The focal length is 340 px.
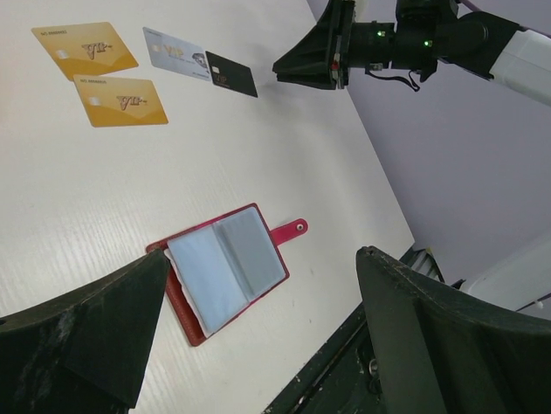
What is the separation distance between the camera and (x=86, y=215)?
11.26 inches

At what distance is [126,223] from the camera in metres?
0.308

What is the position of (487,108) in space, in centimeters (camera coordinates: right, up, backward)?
(41.3, 19.1, -65.9)

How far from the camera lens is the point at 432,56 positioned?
1.358 ft

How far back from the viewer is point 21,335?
0.208 feet

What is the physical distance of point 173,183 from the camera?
0.359m

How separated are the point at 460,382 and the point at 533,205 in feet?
2.445

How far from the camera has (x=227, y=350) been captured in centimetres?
33.7

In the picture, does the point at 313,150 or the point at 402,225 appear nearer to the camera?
the point at 313,150

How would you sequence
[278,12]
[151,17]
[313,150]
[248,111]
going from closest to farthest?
[151,17] → [248,111] → [313,150] → [278,12]

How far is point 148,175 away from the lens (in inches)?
13.44

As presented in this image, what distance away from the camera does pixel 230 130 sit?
0.453 meters

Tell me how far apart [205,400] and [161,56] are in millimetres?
377

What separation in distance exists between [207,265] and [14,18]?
278 millimetres

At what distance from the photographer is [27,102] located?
0.283 meters

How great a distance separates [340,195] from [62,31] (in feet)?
1.460

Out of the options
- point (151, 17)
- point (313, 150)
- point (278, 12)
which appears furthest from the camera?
point (278, 12)

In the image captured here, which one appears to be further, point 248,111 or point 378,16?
point 378,16

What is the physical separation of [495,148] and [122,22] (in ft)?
2.216

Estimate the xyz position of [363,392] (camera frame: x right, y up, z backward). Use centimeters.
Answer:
(12.1, -25.5, -46.2)

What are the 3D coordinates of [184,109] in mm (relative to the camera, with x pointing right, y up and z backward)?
(-108, 115, -406)

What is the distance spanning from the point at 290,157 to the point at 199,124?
0.163m

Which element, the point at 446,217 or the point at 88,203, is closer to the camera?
the point at 88,203
